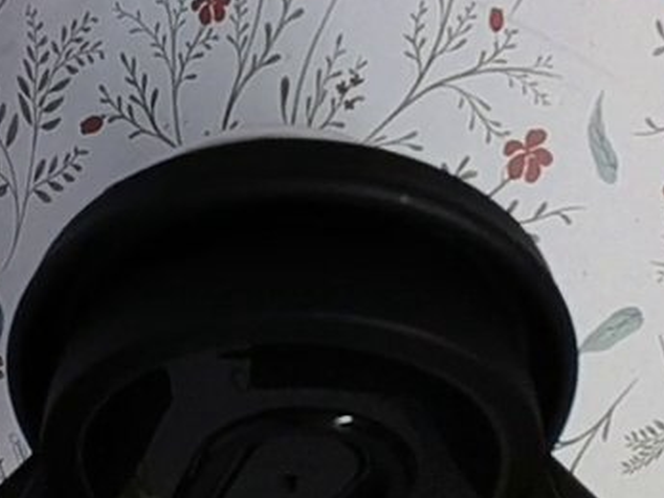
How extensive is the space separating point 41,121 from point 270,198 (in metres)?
0.189

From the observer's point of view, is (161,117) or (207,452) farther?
(161,117)

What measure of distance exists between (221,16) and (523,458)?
0.183 m

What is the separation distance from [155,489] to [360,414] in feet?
0.102

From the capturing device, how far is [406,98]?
0.711ft

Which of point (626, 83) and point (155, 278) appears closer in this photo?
point (155, 278)

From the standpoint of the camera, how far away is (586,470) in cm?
23.9

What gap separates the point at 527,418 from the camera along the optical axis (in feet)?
0.261

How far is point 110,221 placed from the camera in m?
0.075

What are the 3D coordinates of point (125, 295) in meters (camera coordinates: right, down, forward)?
(-0.024, 0.006, 0.074)

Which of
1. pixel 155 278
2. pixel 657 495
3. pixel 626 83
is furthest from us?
pixel 657 495

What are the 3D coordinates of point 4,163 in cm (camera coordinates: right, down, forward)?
(-12.7, -3.1, 23.0)

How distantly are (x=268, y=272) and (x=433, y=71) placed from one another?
0.162m

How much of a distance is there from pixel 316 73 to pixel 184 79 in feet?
0.154

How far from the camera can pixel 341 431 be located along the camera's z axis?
7.8cm

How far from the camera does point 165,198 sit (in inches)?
2.89

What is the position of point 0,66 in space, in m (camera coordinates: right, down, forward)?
(-0.129, -0.068, 0.223)

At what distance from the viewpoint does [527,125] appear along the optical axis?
21.6 cm

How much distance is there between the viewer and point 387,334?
6.9cm

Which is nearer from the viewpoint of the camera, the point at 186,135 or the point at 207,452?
the point at 207,452

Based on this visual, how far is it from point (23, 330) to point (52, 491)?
2.4cm

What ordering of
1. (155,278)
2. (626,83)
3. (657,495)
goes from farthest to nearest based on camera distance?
(657,495), (626,83), (155,278)

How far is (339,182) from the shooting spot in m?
0.073
